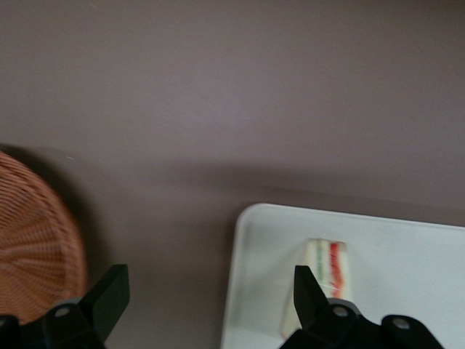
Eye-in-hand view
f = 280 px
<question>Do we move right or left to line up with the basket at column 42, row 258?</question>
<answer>left</answer>
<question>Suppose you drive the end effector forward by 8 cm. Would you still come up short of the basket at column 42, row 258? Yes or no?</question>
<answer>yes</answer>
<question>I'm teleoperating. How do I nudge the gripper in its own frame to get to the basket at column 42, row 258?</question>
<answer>23.2 cm left / 8.1 cm down / 18.5 cm forward</answer>
